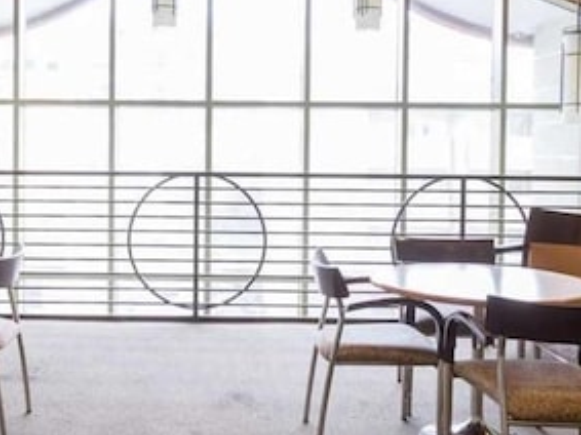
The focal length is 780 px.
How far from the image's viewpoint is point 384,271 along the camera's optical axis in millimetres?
3489

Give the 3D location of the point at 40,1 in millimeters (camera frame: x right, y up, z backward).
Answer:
(-2439, 2111, -7358)

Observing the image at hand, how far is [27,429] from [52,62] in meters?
4.85

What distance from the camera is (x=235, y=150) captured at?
7598 mm

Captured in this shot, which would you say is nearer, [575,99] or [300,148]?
[575,99]

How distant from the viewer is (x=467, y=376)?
2905 mm

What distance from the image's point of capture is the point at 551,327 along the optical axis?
2.53m

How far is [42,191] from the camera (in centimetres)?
758

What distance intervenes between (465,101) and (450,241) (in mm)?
3956

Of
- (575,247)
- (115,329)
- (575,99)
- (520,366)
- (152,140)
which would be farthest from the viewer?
(152,140)

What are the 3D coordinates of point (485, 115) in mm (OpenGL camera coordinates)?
(1869, 989, -7804)

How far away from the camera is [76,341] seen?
4911mm

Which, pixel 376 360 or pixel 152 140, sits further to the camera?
pixel 152 140

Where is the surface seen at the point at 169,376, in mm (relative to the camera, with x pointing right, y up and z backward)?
(-672, -877, -4269)

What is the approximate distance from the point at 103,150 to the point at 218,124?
1.15 metres

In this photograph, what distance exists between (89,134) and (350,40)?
8.83ft

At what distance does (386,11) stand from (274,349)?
4.02 meters

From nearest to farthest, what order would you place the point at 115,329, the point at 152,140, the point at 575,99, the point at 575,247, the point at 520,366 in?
the point at 520,366, the point at 575,247, the point at 115,329, the point at 575,99, the point at 152,140

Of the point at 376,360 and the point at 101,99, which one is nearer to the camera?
the point at 376,360

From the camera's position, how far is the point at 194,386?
162 inches

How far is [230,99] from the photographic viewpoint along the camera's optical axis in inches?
297

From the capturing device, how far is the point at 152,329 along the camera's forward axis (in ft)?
17.5

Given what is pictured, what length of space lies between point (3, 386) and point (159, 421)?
959mm
